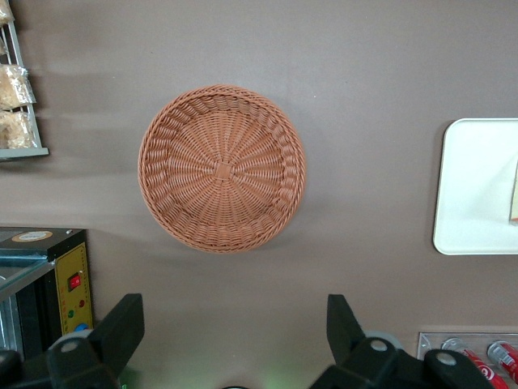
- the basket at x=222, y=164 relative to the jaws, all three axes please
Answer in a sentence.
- To land the fingertips on the basket, translate the gripper 2.3 inches left, 1.8 inches up and 17.3 inches forward.
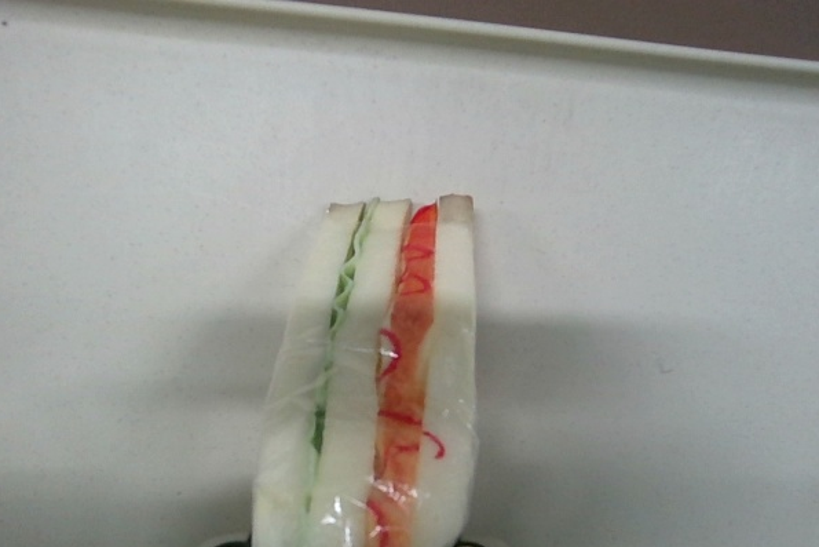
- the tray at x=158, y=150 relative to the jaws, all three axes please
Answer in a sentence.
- To land the fingertips on the tray, translate the gripper 2.6 inches left, 4.3 inches up and 1.0 inches forward.
